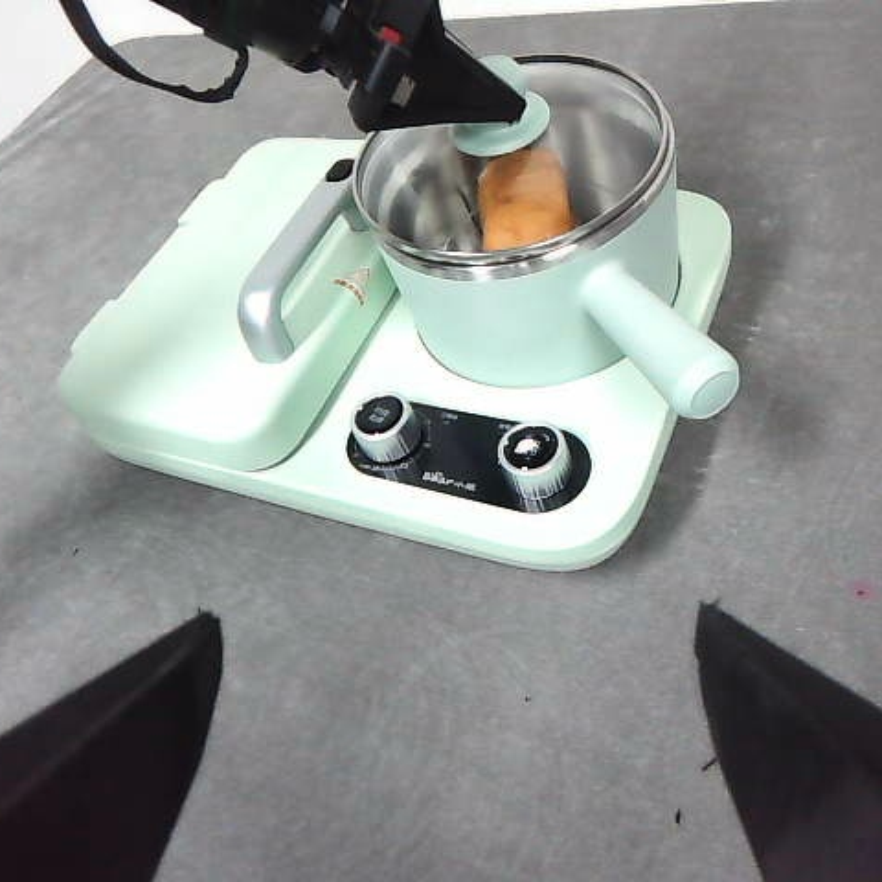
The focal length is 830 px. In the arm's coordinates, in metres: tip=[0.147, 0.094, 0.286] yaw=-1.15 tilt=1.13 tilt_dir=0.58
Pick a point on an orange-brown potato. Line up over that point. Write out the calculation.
Orange-brown potato: at (520, 199)
Spot straight below the gripper: below the picture
Error right in the picture ≈ -0.006 m
Error up in the picture ≈ 0.297 m
Picture right, in the arm's axes = (cos(yaw), sin(yaw)) = (cos(-1.15), sin(-1.15)) = (0.408, -0.913)
Picture up, in the arm's axes = (-sin(yaw), cos(yaw)) = (0.913, 0.408)
Move = error right × picture right + error up × picture up = -0.006 × (0.408, -0.913) + 0.297 × (0.913, 0.408) = (0.269, 0.127) m
Target = tip + move = (0.147, 0.094) + (0.269, 0.127) = (0.416, 0.221) m
Length of the move = √(0.269² + 0.127²) = 0.297 m
Lined up before moving (within 0.02 m)? 0.297 ≥ 0.02, so no
